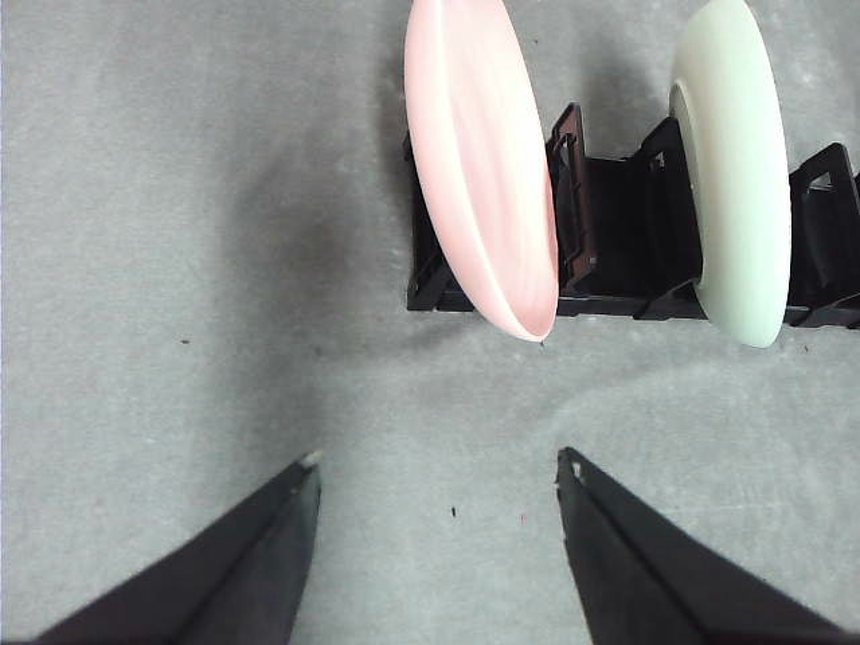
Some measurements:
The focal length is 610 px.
Out of the rack seen at (618, 257) and the green plate seen at (739, 161), the TCP is closer to the green plate.
The lateral move that lines the hand up with the pink plate seen at (484, 161) is 0.9 inches to the right.
From the wrist cam's viewpoint, getting the tool on the pink plate seen at (484, 161) means going up.
